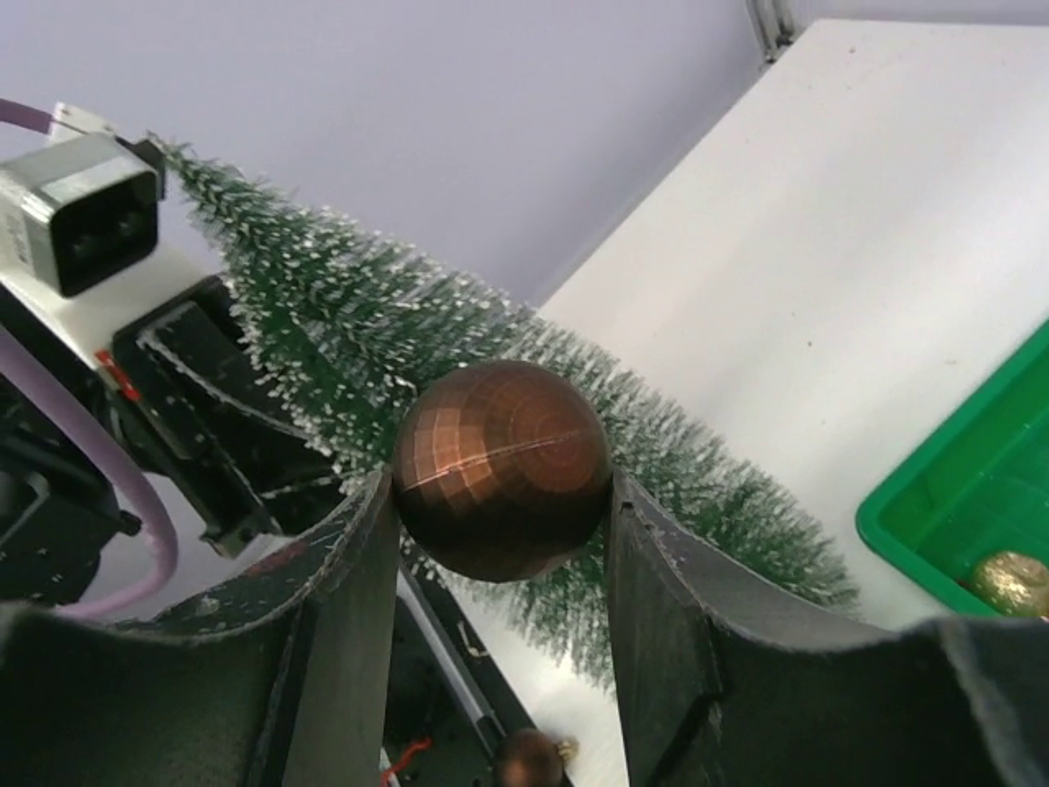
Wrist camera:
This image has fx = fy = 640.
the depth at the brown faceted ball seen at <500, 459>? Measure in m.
It's 0.128m away.

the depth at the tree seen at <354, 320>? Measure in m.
It's 0.184m away.

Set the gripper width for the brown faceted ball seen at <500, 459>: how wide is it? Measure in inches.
Somewhere near 1.8in.

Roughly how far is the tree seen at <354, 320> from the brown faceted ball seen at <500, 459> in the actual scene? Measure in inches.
Estimated: 3.1in.

